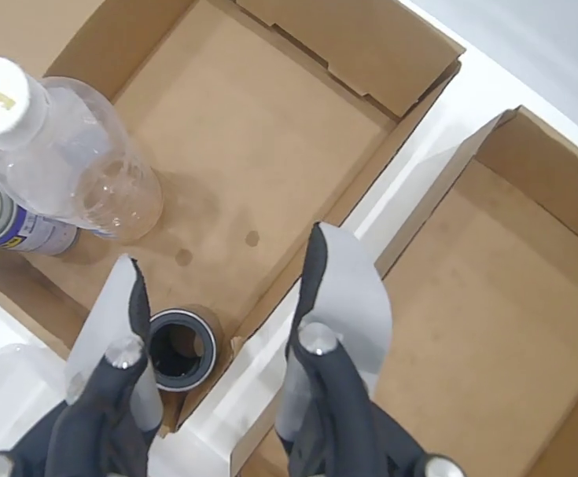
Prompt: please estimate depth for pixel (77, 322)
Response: ~25.5 centimeters

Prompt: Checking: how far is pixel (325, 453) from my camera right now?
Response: ~6.9 centimeters

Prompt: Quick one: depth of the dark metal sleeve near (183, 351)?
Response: ~26.5 centimeters

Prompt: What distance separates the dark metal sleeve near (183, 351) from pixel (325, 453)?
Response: ~21.8 centimeters

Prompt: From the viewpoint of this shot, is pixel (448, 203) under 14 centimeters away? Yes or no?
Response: No

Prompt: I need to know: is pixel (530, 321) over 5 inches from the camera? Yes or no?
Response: Yes

